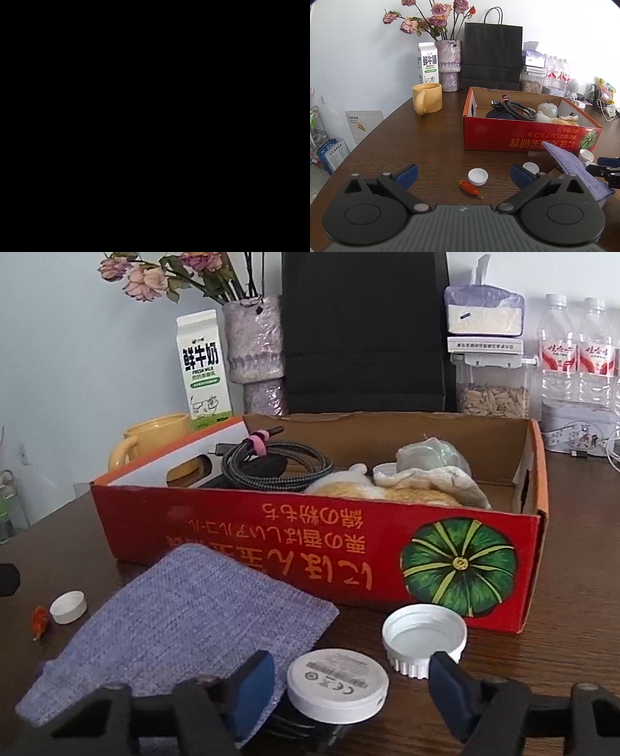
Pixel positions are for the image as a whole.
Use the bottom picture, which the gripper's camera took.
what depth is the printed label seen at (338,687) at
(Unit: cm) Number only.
14.6

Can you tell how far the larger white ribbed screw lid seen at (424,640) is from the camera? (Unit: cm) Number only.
18.9

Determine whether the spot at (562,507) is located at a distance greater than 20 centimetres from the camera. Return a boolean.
true

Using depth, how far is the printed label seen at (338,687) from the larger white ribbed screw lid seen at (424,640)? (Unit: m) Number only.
0.063

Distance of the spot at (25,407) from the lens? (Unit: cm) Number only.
131.1

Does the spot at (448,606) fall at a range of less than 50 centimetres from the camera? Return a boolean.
true

